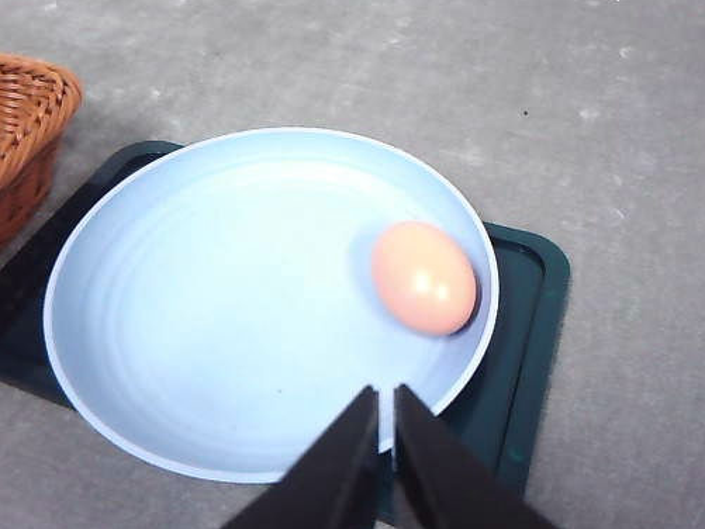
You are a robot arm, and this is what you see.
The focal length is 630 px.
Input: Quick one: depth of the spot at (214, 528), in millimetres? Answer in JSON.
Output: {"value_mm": 248}
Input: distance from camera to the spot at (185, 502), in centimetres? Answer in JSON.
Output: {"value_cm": 25.5}
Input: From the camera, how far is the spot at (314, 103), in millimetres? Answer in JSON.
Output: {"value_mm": 421}
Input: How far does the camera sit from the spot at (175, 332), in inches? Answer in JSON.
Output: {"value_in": 11.6}
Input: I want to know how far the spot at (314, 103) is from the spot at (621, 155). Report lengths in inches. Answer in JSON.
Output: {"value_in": 7.7}
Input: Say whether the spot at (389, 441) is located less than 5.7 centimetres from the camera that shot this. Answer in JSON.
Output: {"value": false}
